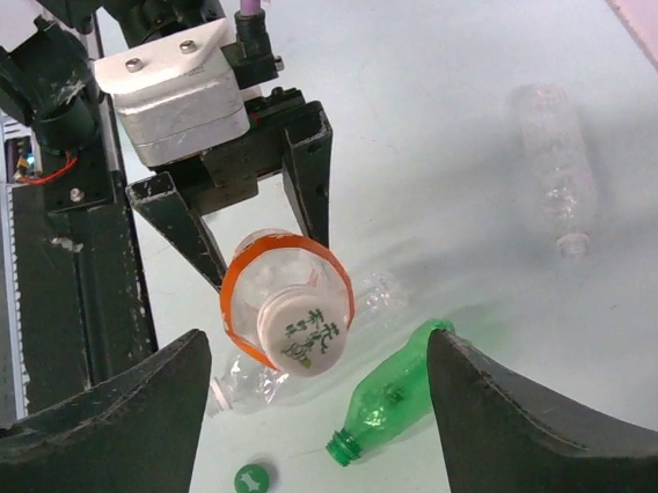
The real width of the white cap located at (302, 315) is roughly 3.0 cm.
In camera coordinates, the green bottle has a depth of 44.4 cm.
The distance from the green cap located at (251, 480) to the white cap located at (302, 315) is 31.6 cm.
